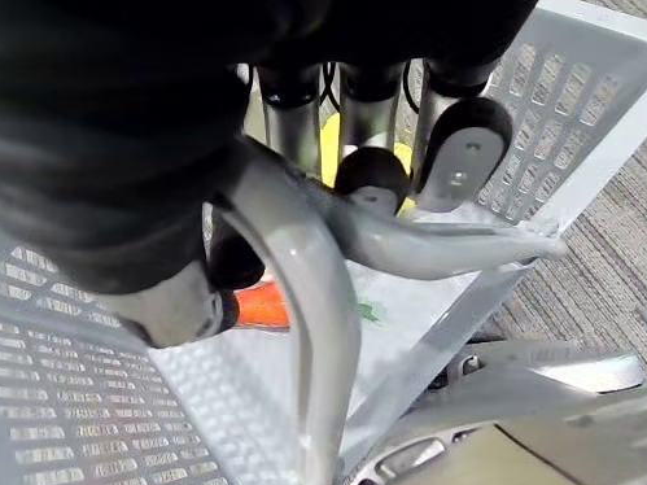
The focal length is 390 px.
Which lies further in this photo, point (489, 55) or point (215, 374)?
point (215, 374)

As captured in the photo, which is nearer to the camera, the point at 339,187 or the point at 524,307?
the point at 339,187

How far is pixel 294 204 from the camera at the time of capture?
0.263 ft

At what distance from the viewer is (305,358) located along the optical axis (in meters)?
0.104

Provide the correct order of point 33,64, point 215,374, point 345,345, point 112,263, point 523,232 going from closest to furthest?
point 33,64 < point 112,263 < point 345,345 < point 523,232 < point 215,374

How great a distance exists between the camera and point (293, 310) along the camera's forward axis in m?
0.096

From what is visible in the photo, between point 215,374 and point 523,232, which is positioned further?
point 215,374

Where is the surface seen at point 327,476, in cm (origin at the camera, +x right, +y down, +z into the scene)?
(0.1, 8.1, 13.6)

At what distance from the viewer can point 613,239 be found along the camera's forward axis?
0.518 meters

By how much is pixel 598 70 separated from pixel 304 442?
0.246 meters

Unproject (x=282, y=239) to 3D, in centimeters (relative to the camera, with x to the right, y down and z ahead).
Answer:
(-0.9, -0.1, 8.0)

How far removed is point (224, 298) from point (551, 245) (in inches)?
4.56

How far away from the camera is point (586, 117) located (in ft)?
0.814

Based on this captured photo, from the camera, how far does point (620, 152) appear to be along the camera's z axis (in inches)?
7.47

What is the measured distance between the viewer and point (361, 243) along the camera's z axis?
10.1 centimetres

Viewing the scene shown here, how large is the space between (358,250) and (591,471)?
138mm

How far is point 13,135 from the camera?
4.8cm

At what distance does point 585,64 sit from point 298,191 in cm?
22.8

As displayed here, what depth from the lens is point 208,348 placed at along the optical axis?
1.319 feet

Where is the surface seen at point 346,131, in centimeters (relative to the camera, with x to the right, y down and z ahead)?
(0.8, -4.0, 14.1)

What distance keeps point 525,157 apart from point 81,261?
0.996 ft

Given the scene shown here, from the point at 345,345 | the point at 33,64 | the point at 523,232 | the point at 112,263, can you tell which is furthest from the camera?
the point at 523,232

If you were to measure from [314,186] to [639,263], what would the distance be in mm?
563
